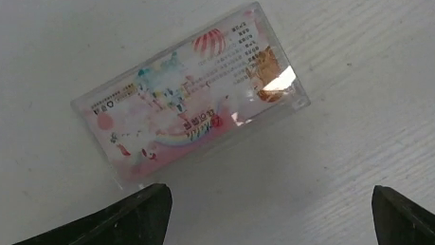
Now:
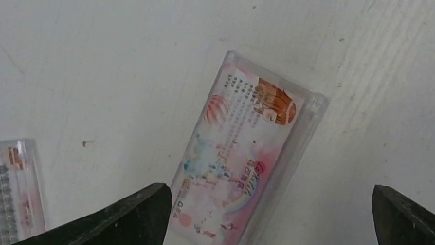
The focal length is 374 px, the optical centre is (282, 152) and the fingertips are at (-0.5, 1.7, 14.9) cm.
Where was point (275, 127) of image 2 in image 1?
[254, 97]
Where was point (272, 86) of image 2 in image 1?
[274, 61]
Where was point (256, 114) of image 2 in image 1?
[245, 74]
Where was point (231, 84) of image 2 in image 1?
[240, 32]
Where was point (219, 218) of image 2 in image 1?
[144, 142]
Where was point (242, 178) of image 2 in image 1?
[193, 120]
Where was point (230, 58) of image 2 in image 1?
[253, 8]
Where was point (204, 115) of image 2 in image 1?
[194, 39]
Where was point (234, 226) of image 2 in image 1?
[156, 158]
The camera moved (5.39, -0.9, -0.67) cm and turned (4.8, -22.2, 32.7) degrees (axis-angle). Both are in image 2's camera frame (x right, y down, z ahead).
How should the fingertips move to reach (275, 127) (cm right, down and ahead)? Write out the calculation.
In image 1: (254, 97)
Lens distortion: small
Corrected for the turn = (254, 97) rotated by (-4.8, 22.2, -32.7) degrees = (377, 109)
Disparity in x = 377 − 275 = 102 px
Pixels from centre = 377 − 282 = 95 px
Depth = (focal length × move right − pixels from centre × move ahead) / disparity = (374 × 5.39 − 95 × (-0.67)) / 102 = (2015.86 − (-63.65)) / 102 = 2079.51 / 102 = 20.4 cm
Right of the camera = (x − centre x) × depth / focal length = (275 − 282) × 20.4 / 374 = -0.4 cm
Down from the camera = (y − centre y) × depth / focal length = (127 − 152) × 20.4 / 374 = -1.4 cm
Offset = (right, down, depth) − fingertips = (-0.4, -1.4, 20.4) − (-0.5, 1.7, 14.9) = (0.1, -3.1, 5.5) cm
Is that point where the fingertips would close? no
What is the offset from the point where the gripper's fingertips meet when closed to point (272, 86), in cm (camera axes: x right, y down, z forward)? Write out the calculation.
In image 1: (274, 61)
Lens distortion: small
Corrected for the turn = (274, 61) rotated by (-4.8, 22.2, -32.7) degrees = (374, 67)
Disparity in x = 374 − 272 = 102 px
Pixels from centre = 374 − 282 = 92 px
Depth = (focal length × move right − pixels from centre × move ahead) / disparity = (374 × 5.39 − 92 × (-0.67)) / 102 = (2015.86 − (-61.64)) / 102 = 2077.5 / 102 = 20.4 cm
Right of the camera = (x − centre x) × depth / focal length = (272 − 282) × 20.4 / 374 = -0.5 cm
Down from the camera = (y − centre y) × depth / focal length = (86 − 152) × 20.4 / 374 = -3.6 cm
Offset = (right, down, depth) − fingertips = (-0.5, -3.6, 20.4) − (-0.5, 1.7, 14.9) = (0.0, -5.3, 5.5) cm
Is that point where the fingertips would close? no
